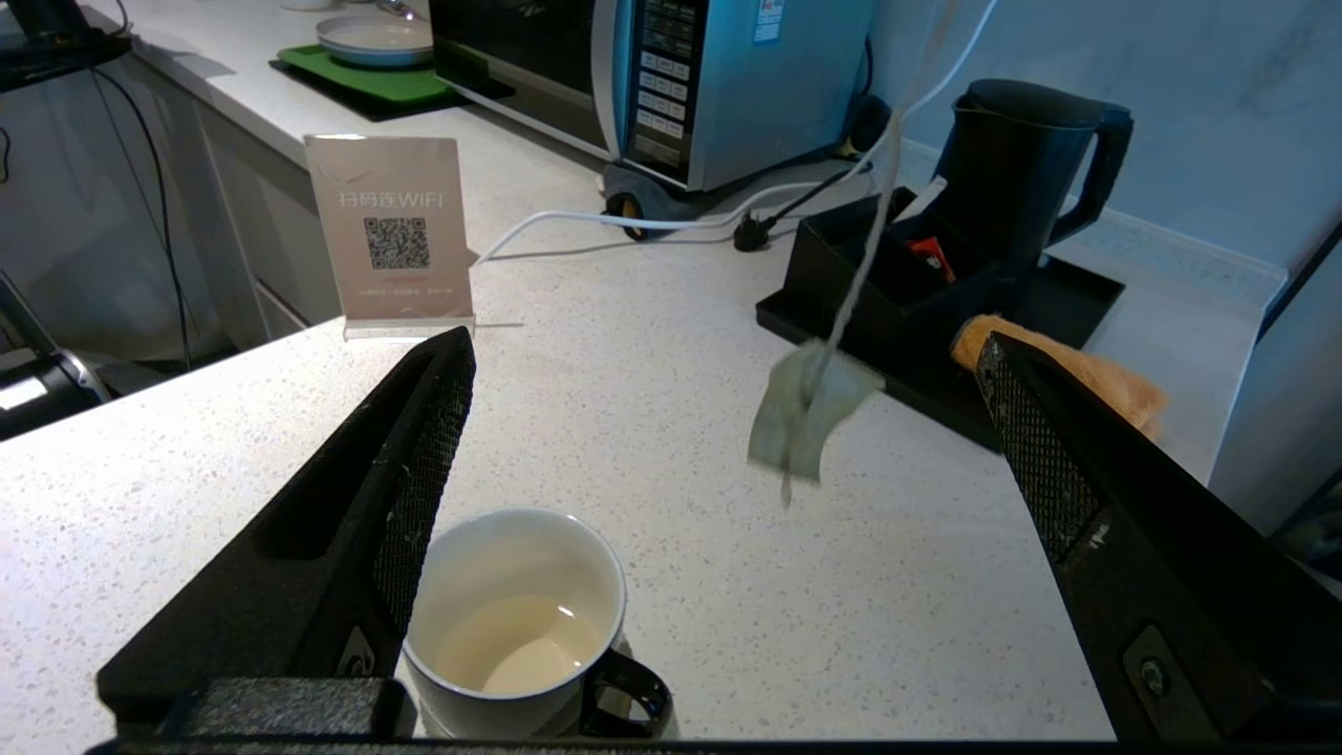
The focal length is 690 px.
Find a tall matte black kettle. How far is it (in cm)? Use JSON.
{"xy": [1022, 132], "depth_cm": 57.6}
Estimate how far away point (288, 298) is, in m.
1.208
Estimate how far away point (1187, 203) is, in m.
0.745
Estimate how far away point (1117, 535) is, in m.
0.094
